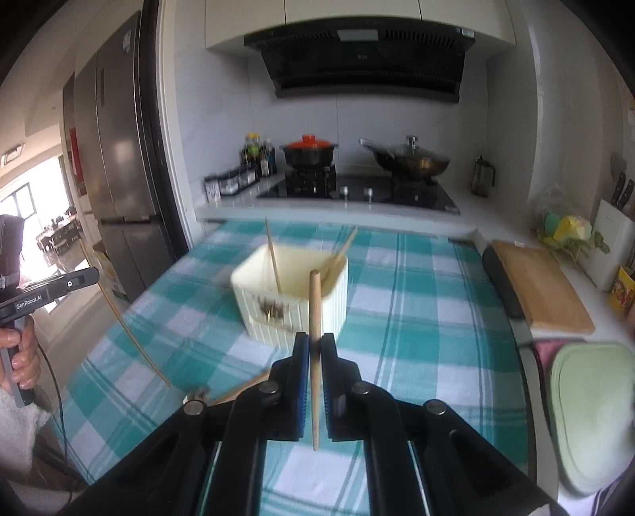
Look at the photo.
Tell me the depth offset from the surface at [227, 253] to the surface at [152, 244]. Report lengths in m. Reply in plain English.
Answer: How much farther the surface at [152, 244] is than the surface at [227, 253] from the camera: 0.331 m.
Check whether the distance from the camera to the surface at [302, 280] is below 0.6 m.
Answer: yep
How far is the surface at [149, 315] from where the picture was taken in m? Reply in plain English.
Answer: The range from the camera to the surface at [149, 315] is 0.466 m.
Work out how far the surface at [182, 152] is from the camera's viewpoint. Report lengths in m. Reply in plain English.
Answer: The distance from the camera to the surface at [182, 152] is 0.746 m.
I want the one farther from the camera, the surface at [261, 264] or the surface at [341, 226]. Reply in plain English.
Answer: Depth comparison of the surface at [261, 264] and the surface at [341, 226]: the farther is the surface at [341, 226].
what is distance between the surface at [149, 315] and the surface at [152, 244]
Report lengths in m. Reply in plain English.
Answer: Measured in 3D, the distance from the surface at [149, 315] to the surface at [152, 244] is 0.719 m.
